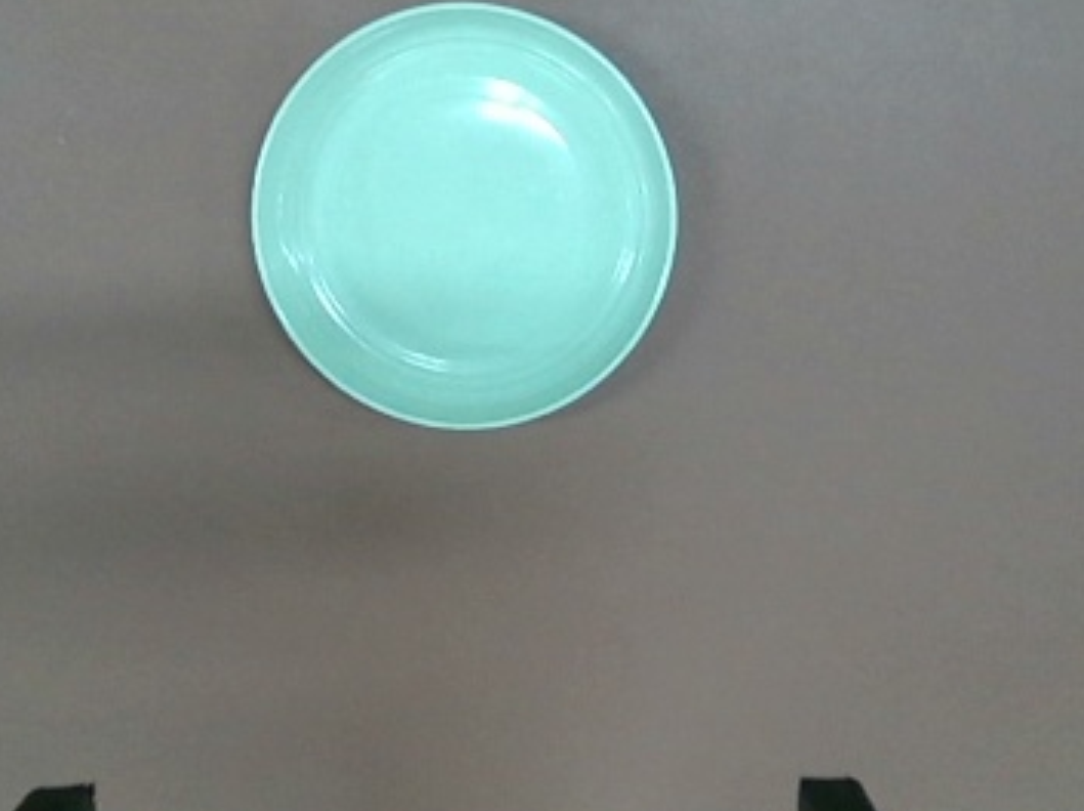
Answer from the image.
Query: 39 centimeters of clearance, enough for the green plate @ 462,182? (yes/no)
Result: Yes.
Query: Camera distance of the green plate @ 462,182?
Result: 57.0 centimeters.
